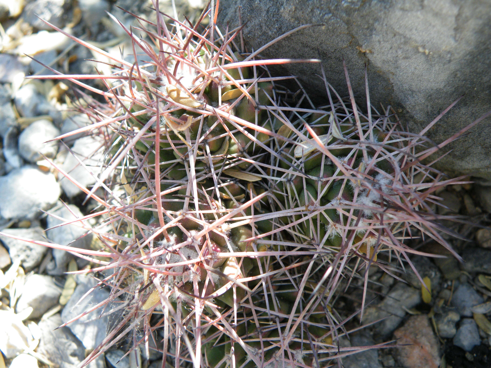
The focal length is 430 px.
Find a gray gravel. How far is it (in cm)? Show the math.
Location: (467, 335)
Edges: (465, 350), (469, 318)
Span in the image = sqrt((469 - 465)^2 + (350 - 318)^2) = 32 px
Physical span: about 1.2 cm
Distance = focal length * physical span / span in the image = 430 * 1.2 / 32 = 16.1 cm
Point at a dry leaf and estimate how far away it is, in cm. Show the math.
Location: (68, 283)
Edges: (64, 304), (74, 259)
Span in the image = sqrt((74 - 64)^2 + (304 - 259)^2) = 46 px
Physical span: about 1.9 cm
Distance = focal length * physical span / span in the image = 430 * 1.9 / 46 = 17.8 cm
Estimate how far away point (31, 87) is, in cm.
20.2
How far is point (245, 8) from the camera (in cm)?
14.0
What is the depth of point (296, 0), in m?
0.126
